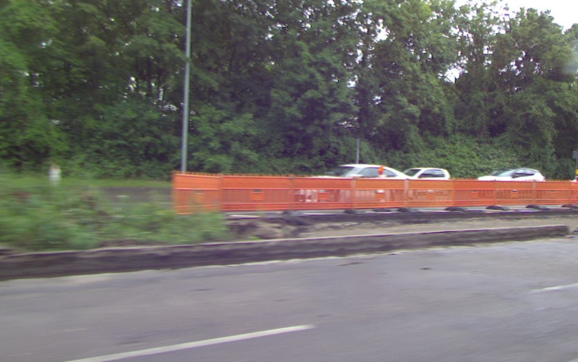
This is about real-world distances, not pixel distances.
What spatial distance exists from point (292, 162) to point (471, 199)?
13.2m

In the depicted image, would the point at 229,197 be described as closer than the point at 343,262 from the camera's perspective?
No

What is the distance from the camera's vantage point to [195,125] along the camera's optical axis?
31582 millimetres

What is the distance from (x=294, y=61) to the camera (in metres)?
30.0

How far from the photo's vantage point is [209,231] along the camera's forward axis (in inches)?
362

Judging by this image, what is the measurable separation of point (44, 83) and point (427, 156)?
24282mm

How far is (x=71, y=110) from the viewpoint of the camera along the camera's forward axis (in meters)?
27.5

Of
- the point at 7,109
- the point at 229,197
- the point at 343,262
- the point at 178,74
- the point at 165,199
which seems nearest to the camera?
the point at 343,262

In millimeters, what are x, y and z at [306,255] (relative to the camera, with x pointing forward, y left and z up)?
(9242, -324, -1296)

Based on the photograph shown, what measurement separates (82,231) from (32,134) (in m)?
19.2

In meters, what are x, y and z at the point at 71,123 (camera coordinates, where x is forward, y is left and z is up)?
(28.41, 11.70, 2.97)

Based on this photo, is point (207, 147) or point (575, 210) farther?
point (207, 147)

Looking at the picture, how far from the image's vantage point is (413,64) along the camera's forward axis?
32.5 metres

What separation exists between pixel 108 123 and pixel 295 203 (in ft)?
47.9

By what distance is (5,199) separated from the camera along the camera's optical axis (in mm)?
8522

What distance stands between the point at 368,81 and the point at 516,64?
69.0ft

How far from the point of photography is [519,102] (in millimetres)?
40277

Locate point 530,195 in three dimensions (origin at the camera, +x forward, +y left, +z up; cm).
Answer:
(1968, -958, -55)

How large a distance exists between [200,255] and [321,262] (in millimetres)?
2019

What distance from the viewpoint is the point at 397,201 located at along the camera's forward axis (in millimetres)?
16700

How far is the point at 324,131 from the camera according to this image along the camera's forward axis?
30.1m

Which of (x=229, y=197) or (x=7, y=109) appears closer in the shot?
(x=229, y=197)

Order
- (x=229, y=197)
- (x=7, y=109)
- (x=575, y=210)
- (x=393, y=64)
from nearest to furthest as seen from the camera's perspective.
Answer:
(x=229, y=197) → (x=575, y=210) → (x=7, y=109) → (x=393, y=64)
